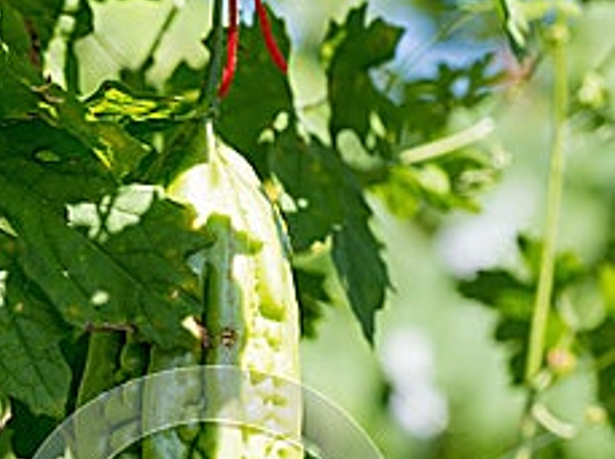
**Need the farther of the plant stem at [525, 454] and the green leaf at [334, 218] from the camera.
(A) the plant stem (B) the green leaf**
(A)

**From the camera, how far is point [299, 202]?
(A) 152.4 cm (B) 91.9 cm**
(B)

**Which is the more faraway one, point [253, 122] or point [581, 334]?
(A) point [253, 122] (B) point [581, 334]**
(B)

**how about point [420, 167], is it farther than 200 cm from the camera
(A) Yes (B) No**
(B)

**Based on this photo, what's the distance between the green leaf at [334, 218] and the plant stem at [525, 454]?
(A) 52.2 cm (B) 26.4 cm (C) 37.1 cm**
(B)

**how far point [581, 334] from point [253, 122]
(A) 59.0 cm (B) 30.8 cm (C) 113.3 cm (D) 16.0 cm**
(B)

